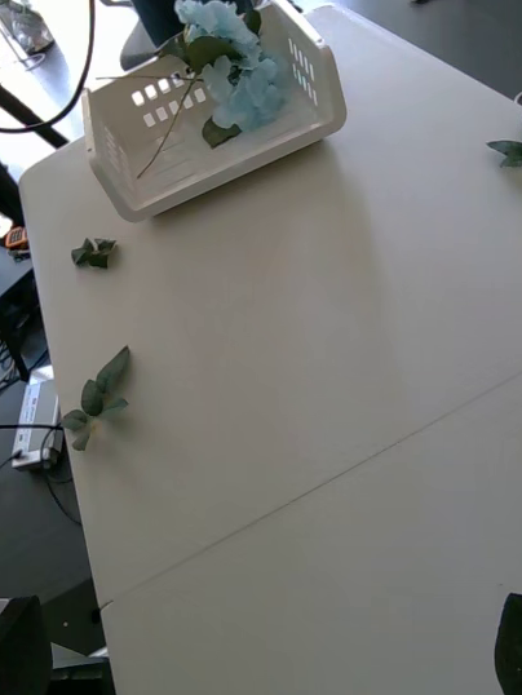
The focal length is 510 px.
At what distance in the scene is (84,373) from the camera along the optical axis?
657mm

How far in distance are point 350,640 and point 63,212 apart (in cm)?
79.8

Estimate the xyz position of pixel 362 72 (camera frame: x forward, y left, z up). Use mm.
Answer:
(847, -168, 455)

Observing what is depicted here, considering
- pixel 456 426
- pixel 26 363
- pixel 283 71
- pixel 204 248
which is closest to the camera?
pixel 456 426

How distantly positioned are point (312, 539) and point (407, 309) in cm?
26.7

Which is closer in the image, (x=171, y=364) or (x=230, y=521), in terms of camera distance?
(x=230, y=521)

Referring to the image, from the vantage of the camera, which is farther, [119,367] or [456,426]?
[119,367]

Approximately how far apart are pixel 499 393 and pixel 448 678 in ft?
0.809

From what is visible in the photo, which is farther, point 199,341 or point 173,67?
point 173,67

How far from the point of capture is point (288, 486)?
48.9cm

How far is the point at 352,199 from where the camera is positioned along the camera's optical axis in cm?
68.6

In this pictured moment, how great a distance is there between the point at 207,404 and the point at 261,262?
0.693 ft

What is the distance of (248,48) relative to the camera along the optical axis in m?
0.780

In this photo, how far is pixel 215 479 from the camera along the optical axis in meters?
0.517

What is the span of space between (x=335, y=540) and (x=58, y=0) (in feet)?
15.853

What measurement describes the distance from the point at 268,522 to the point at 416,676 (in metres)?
0.172

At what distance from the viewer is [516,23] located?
2.100 metres

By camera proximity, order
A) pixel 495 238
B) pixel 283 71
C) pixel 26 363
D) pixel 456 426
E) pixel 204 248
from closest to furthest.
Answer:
pixel 456 426 < pixel 495 238 < pixel 204 248 < pixel 283 71 < pixel 26 363

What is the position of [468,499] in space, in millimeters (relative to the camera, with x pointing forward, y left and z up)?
(434, -179, -131)

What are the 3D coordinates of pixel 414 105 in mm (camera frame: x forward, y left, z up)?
(759, -227, 360)

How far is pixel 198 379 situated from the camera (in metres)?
0.595

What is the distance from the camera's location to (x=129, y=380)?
0.627m

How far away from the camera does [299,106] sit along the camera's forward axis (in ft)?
2.718
